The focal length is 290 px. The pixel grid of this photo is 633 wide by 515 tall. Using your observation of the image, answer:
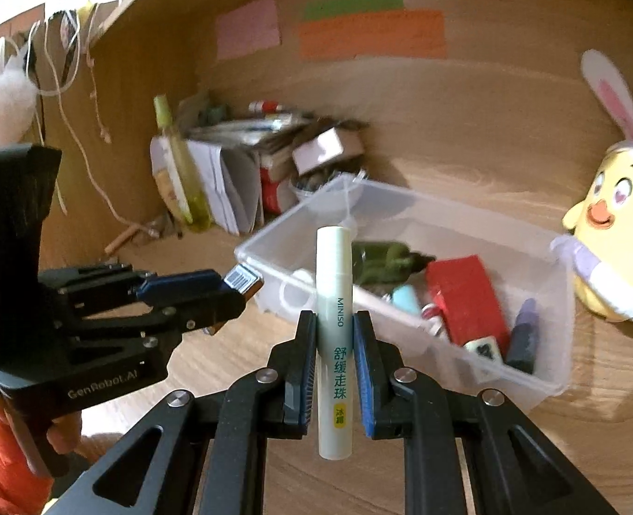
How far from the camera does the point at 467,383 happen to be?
15.0 cm

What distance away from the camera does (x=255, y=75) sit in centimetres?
40.0

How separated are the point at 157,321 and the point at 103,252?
431 millimetres

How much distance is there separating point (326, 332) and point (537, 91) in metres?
0.338

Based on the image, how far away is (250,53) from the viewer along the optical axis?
1.237ft

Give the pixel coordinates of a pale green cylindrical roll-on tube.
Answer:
[334, 340]

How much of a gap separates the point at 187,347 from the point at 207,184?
0.749 feet

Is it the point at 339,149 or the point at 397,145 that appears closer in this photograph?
the point at 339,149

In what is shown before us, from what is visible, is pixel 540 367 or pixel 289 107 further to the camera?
pixel 289 107

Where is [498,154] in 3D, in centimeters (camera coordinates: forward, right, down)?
(28.6, 22.4, -12.6)

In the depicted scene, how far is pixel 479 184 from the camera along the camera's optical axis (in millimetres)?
323

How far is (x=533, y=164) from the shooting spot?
0.264 meters

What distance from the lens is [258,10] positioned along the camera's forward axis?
12.39 inches

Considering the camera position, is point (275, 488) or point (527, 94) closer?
point (275, 488)

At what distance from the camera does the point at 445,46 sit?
0.241 m

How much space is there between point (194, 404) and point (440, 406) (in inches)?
2.63

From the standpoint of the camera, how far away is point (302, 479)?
15.3cm

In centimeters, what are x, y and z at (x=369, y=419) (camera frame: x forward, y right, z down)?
(6.7, 1.4, 4.3)
